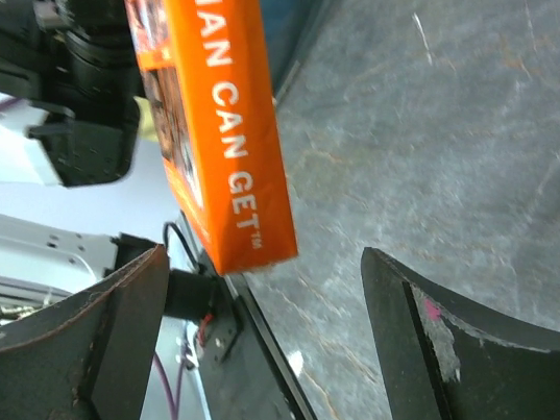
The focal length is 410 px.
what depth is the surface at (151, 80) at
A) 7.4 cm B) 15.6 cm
B)

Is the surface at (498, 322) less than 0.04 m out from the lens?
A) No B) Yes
A)

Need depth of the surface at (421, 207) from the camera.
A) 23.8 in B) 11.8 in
B)

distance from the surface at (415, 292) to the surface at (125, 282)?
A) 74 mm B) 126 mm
A)

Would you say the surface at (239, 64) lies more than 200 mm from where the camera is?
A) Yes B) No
B)

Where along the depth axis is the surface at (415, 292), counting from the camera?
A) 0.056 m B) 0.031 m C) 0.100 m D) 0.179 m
C)

